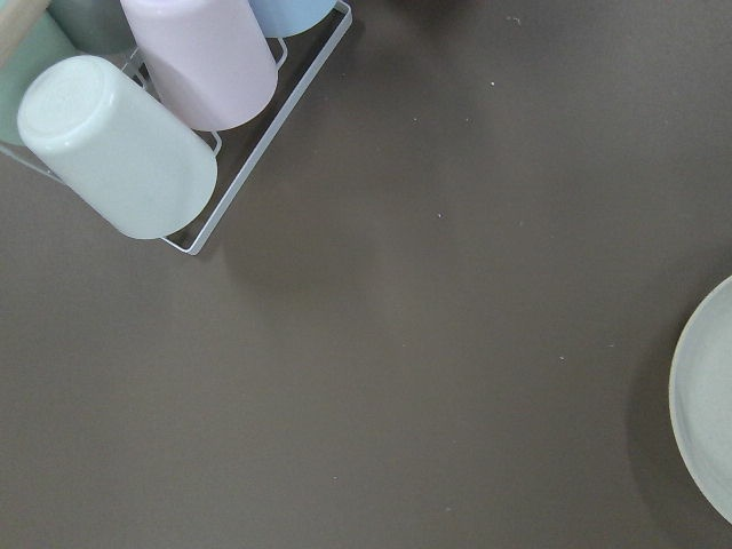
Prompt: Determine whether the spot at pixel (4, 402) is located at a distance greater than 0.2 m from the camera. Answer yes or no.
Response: yes

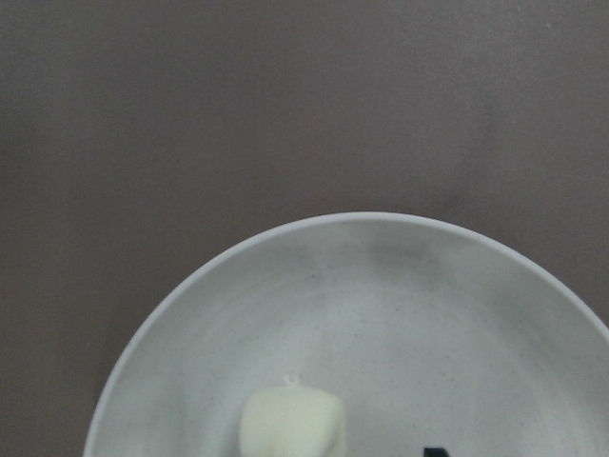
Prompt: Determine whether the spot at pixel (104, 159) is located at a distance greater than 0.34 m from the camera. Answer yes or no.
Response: no

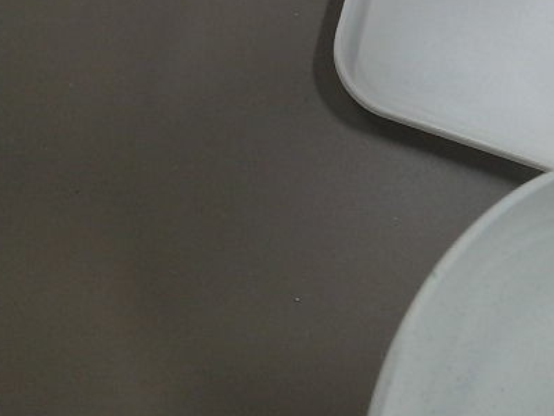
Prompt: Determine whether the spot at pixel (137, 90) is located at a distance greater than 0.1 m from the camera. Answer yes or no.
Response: yes

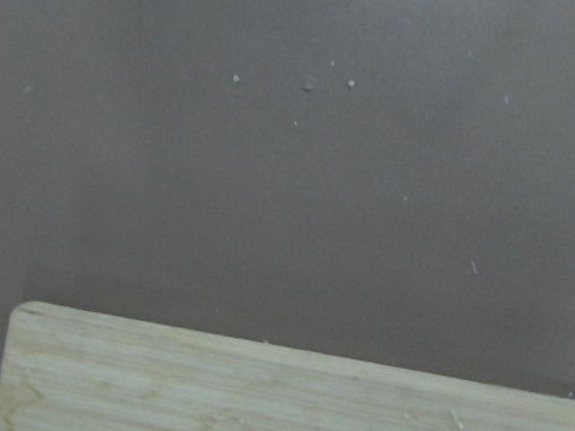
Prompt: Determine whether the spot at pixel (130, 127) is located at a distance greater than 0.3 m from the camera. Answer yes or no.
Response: no

